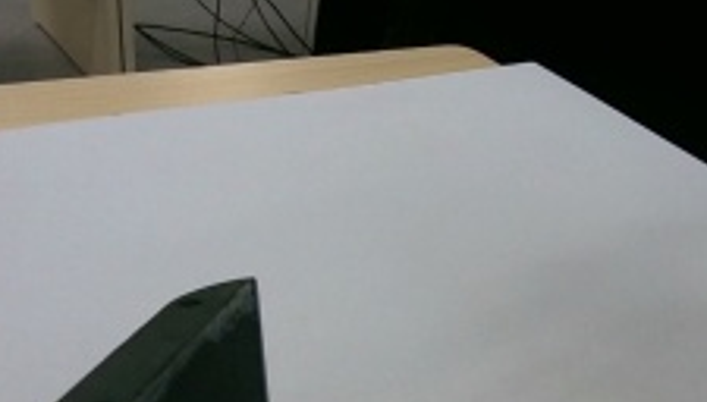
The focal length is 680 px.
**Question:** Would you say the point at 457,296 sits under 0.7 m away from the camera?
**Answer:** Yes.

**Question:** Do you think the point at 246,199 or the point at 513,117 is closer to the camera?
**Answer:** point at 246,199

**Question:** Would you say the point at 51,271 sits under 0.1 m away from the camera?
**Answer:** No.

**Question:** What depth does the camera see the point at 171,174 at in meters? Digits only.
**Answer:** 0.417

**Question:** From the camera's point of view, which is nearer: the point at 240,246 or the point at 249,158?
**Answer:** point at 240,246

